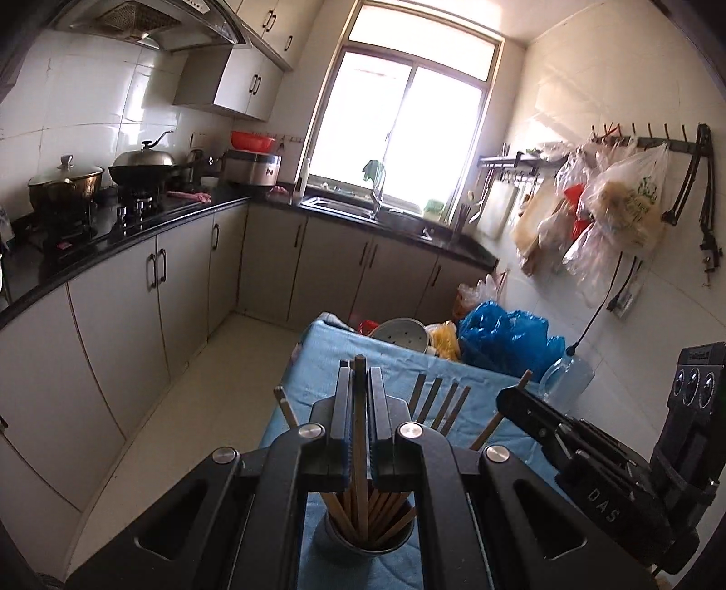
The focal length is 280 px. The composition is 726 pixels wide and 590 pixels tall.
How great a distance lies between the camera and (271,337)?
1.63 m

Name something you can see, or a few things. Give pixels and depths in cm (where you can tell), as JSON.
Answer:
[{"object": "cup", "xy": [367, 539], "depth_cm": 18.2}, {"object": "window", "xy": [400, 121]}]

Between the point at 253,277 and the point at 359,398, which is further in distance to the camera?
the point at 253,277

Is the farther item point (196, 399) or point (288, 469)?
point (196, 399)

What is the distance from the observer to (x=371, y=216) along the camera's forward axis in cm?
166.7

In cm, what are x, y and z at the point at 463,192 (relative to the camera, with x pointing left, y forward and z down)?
(-72.7, 175.9, -78.4)

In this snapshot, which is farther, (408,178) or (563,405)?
(408,178)

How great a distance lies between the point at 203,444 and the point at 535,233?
160.8 centimetres

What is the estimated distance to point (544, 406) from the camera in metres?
0.13

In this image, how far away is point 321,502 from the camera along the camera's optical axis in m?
0.28

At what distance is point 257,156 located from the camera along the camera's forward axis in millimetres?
1248

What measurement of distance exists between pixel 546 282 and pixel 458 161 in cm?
124.5

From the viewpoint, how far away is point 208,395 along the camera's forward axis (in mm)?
1112

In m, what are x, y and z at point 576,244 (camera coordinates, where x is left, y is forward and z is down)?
(-0.662, 0.651, -0.180)

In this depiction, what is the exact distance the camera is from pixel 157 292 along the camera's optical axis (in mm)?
818

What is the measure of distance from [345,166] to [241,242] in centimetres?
96.7

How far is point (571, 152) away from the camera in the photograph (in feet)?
2.19

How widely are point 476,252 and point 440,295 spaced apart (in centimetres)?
38.6
